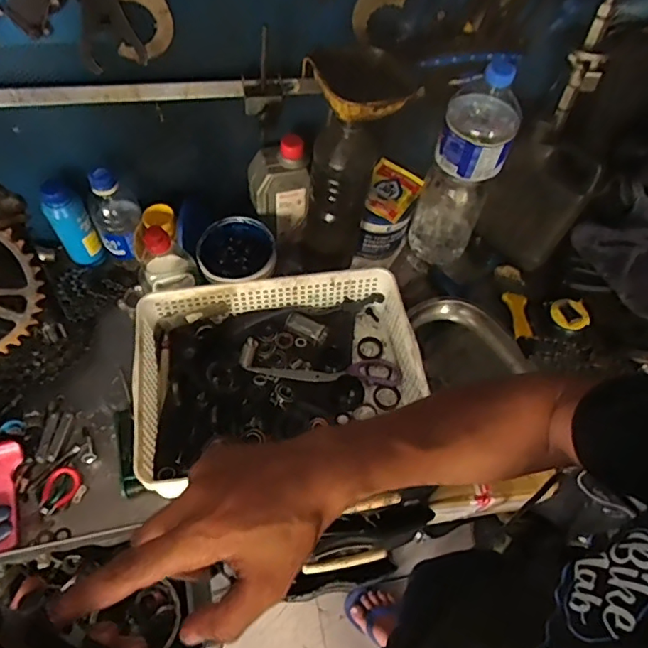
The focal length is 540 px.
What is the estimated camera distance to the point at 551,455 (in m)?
0.433

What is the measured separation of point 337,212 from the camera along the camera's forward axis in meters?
0.663

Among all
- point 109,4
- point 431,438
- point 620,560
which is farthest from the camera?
point 109,4

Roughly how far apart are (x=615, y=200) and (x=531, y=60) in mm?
243

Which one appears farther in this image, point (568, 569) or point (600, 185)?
point (600, 185)

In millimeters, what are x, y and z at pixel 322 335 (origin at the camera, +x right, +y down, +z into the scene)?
(-2, 16, 726)

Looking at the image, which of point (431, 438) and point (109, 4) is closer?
point (431, 438)

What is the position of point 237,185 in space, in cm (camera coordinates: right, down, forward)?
(-12.5, -20.2, 77.9)

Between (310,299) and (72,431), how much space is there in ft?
1.118

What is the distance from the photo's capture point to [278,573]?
0.324 meters

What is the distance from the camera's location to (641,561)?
25.0 cm

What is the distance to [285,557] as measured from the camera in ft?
1.068

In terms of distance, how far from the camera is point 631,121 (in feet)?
2.416

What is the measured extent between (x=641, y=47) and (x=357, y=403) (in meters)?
0.569

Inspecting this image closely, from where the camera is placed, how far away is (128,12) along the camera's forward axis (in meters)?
0.548

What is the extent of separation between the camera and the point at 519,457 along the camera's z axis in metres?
0.426

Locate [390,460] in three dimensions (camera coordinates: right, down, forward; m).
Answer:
(0.046, 0.094, 0.372)

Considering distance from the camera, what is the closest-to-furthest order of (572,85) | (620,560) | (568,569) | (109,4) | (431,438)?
(620,560) → (568,569) → (431,438) → (109,4) → (572,85)

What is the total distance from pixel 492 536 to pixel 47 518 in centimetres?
89.0

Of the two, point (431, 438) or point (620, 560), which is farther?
point (431, 438)

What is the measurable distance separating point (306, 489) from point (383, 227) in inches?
19.32

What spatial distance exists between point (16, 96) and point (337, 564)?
788mm

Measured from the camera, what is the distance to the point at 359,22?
0.607 m
